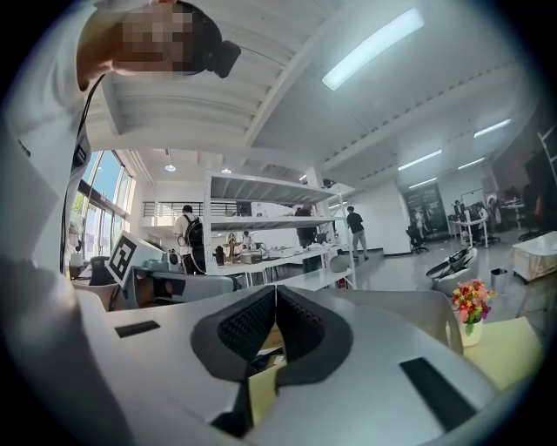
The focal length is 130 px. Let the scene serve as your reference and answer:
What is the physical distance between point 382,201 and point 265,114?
17.753 feet

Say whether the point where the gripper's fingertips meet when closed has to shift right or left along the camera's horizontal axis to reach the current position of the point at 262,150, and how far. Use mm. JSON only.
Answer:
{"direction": "left", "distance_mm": 230}

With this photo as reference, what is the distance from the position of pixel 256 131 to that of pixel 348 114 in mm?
1519

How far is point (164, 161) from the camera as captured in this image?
5117 millimetres

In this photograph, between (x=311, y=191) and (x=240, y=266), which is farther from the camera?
(x=311, y=191)

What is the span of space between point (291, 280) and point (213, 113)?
8.734 feet

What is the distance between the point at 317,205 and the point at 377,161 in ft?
8.036

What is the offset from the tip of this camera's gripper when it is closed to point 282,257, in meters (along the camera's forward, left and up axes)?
(1.263, -0.074, -0.335)

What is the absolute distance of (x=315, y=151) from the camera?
8.520 ft

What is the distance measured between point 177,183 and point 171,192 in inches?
27.36

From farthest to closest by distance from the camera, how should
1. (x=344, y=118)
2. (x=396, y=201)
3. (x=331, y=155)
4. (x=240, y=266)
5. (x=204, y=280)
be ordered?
1. (x=396, y=201)
2. (x=331, y=155)
3. (x=344, y=118)
4. (x=240, y=266)
5. (x=204, y=280)

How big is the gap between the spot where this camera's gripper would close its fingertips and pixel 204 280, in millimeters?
86

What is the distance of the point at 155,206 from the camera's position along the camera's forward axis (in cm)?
582.3

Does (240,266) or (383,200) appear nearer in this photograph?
(240,266)

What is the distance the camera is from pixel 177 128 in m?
1.465

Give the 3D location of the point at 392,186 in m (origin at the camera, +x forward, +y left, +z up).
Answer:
(4.046, -4.522, 1.335)

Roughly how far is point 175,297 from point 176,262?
8.1 centimetres

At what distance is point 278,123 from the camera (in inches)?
71.03

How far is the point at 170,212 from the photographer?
6.172 meters

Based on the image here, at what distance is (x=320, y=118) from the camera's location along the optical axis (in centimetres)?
172.3

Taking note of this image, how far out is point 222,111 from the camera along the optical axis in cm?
143.9

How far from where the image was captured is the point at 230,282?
15.0cm

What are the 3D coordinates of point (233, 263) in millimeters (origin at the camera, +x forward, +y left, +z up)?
(1267, 432, -432)

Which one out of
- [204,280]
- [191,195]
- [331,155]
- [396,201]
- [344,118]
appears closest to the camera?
[204,280]

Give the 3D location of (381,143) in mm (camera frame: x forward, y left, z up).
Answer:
(2216, -2372, 1749)

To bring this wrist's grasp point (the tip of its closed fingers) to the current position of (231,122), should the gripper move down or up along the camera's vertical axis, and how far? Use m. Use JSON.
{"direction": "up", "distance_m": 1.558}

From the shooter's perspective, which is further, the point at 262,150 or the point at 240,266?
the point at 262,150
